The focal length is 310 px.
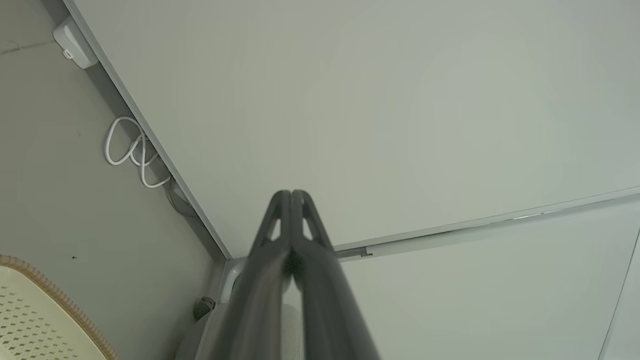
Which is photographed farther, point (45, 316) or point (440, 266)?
point (440, 266)

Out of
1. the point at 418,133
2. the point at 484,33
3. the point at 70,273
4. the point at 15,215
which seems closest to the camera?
the point at 15,215

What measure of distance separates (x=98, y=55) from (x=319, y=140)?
1.678 ft

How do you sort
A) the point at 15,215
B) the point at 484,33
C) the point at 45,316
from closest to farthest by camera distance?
1. the point at 45,316
2. the point at 15,215
3. the point at 484,33

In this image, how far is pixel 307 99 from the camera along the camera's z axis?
2.216 feet

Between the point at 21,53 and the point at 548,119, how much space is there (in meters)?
1.07

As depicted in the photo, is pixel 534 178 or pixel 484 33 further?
pixel 534 178

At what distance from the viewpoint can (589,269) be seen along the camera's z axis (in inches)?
36.58

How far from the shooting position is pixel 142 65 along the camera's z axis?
2.064 feet

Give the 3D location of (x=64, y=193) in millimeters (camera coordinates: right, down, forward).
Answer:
(-477, 26, 537)

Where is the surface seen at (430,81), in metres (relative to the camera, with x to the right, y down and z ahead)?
(0.231, -0.207, 0.658)

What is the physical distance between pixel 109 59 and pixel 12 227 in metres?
0.38

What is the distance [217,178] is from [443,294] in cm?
79.1

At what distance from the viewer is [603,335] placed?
3.580 ft

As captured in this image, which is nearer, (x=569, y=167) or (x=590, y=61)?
(x=590, y=61)

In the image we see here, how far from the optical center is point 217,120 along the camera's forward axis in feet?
2.30

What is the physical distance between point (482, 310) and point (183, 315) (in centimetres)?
93.2

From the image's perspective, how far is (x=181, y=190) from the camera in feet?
2.90

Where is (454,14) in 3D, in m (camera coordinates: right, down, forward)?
(0.252, -0.310, 0.587)

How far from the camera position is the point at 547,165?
0.77 m

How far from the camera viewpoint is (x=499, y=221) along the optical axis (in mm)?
878

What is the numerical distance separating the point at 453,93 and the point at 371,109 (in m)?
0.17

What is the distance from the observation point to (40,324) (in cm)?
36.4
